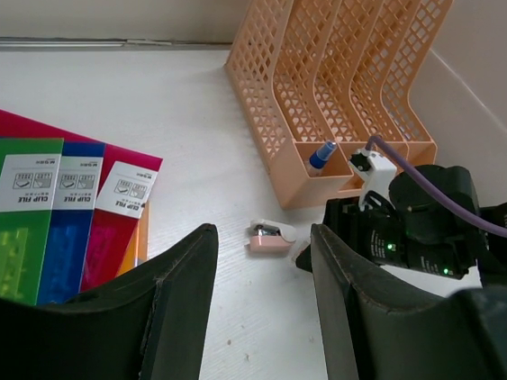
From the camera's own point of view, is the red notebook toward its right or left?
Left
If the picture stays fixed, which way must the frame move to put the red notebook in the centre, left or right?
Left
